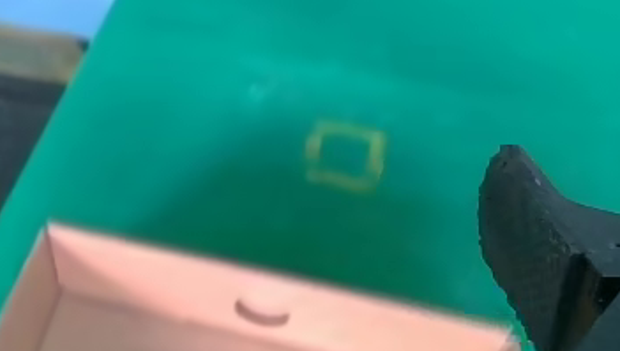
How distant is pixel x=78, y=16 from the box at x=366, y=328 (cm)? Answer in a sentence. The distance is about 38.7 cm.
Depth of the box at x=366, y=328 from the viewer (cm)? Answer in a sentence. I'd say 32.4 cm.
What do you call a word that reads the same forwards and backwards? A word that reads the same in both directions is called a palindrome.
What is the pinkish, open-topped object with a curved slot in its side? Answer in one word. Box
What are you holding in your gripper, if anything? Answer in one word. Nothing
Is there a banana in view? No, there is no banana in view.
